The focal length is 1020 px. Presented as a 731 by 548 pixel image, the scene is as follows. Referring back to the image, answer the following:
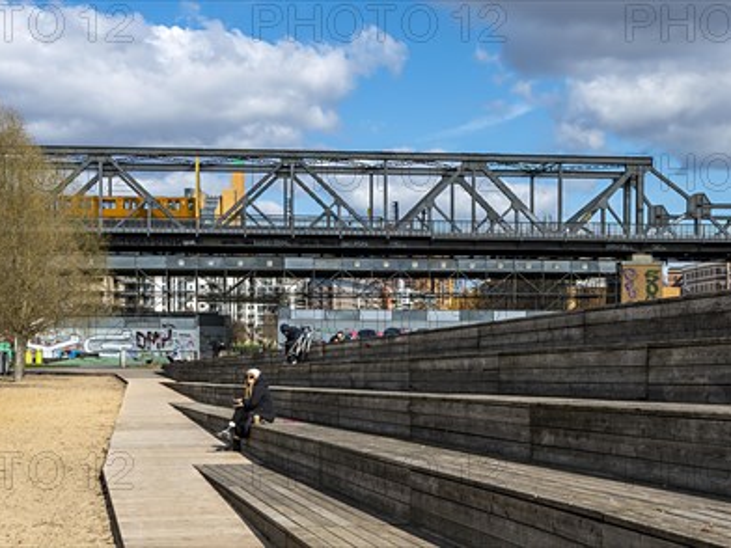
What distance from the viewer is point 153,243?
80598 mm

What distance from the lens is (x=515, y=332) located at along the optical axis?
12.0 meters

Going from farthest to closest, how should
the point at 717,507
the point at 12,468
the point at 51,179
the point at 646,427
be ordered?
the point at 51,179 → the point at 12,468 → the point at 646,427 → the point at 717,507

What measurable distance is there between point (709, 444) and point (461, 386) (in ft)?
18.5

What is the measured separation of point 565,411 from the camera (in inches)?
251

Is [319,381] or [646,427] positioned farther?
[319,381]

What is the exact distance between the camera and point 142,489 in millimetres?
10980

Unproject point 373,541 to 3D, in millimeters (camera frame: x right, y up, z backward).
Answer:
(56, -1732, -6640)

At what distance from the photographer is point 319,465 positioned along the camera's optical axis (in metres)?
9.77

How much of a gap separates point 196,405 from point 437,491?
18.9 metres

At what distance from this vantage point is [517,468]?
21.4 ft

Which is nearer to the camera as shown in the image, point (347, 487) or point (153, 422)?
point (347, 487)

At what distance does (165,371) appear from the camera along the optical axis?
55343 mm

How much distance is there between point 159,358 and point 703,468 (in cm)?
6926

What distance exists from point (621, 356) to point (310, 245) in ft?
241

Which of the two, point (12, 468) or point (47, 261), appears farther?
point (47, 261)

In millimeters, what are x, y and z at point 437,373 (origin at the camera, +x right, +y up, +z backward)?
(811, -1126, -11526)

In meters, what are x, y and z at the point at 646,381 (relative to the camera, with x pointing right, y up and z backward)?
(1.90, -0.73, -6.82)

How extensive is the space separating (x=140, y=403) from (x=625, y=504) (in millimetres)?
23572

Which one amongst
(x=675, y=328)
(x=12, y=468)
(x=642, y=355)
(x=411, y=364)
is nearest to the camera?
(x=642, y=355)

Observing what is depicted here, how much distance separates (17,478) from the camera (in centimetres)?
1404

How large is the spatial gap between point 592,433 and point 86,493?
8235mm

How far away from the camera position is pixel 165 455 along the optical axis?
1436 centimetres
